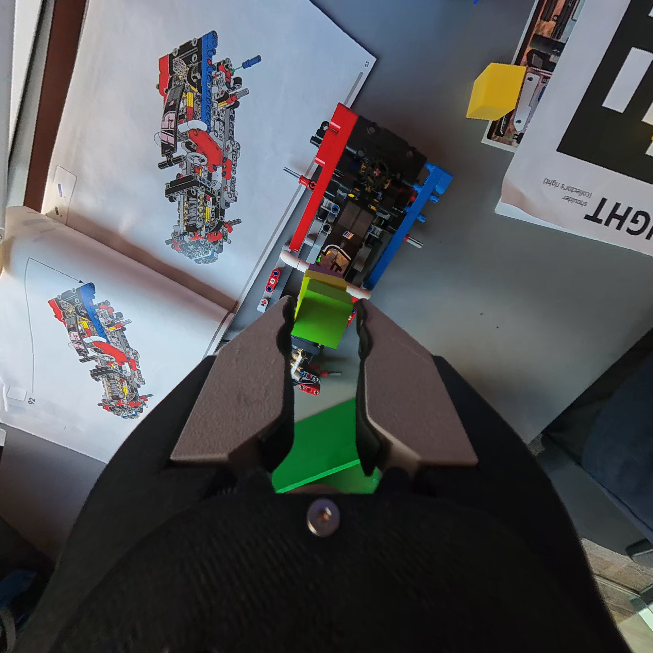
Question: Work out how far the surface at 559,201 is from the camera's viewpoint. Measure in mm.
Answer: 246 mm

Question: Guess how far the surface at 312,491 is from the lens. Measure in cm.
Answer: 35 cm

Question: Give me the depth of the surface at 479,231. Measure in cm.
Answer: 26 cm

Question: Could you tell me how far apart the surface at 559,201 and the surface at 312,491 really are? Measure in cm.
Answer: 41 cm

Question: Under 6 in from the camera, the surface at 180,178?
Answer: no

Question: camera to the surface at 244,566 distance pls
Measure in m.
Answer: 0.04 m

